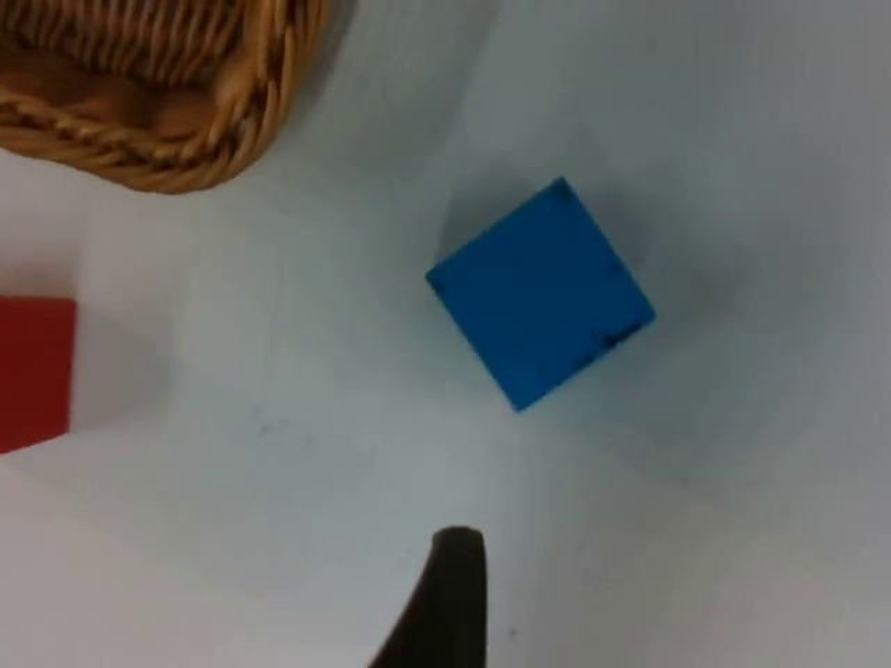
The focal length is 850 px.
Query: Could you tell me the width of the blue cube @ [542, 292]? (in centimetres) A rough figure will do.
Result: My estimate is 5 centimetres.
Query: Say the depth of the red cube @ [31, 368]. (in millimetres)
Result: 276 millimetres from the camera.
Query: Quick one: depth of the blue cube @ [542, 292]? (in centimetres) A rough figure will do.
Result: About 25 centimetres from the camera.
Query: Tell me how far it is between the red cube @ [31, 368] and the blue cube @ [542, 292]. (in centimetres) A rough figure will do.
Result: Roughly 17 centimetres.
